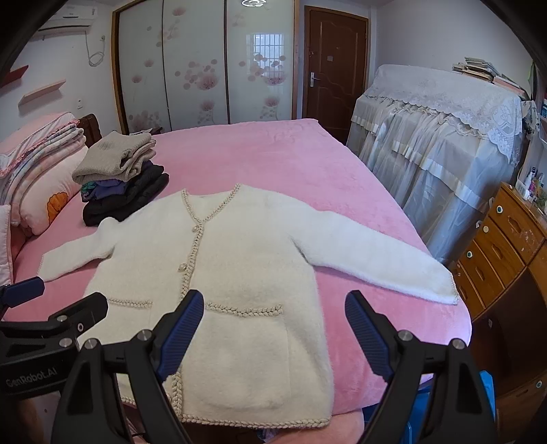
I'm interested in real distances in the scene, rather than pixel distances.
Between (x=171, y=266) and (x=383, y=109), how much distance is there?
5.652ft

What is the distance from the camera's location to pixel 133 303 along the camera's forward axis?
13.65 inches

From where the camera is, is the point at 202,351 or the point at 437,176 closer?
the point at 202,351

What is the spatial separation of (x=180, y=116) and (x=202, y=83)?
1.541 feet

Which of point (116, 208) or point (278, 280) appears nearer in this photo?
point (278, 280)

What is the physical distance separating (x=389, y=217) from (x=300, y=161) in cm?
45.1

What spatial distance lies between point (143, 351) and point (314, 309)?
1.047ft

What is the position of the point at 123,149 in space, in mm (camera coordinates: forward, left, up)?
(539, 511, 294)

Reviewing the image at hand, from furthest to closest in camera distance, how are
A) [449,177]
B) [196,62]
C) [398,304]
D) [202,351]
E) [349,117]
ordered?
[349,117]
[196,62]
[449,177]
[398,304]
[202,351]

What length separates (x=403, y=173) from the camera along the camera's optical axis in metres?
1.105

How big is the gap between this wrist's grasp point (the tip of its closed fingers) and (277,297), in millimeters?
258

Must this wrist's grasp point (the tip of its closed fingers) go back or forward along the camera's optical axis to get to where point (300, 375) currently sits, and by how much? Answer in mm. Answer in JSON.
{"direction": "forward", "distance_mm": 149}

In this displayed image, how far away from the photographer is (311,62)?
2104mm

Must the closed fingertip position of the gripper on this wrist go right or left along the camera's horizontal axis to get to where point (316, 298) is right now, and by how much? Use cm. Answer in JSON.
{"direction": "right", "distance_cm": 8.0}

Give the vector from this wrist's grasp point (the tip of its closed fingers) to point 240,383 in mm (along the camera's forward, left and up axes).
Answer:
(140, 52, -199)

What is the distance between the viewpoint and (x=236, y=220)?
54.2 cm

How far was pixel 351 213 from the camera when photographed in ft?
1.859

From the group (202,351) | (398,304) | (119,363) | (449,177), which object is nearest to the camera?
(119,363)

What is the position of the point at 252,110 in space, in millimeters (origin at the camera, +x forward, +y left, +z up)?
(2038, 231, 1395)

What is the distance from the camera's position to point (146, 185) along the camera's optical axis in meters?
0.641

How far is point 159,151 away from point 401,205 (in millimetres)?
1584

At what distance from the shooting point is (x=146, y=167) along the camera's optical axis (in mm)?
660

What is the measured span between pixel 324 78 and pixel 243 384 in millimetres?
3237

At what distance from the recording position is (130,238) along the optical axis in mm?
489

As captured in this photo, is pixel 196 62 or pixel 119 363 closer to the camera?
pixel 119 363

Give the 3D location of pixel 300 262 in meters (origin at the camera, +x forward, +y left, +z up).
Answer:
(0.439, -0.058, -0.059)

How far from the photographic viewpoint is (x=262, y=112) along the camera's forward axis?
2066 mm
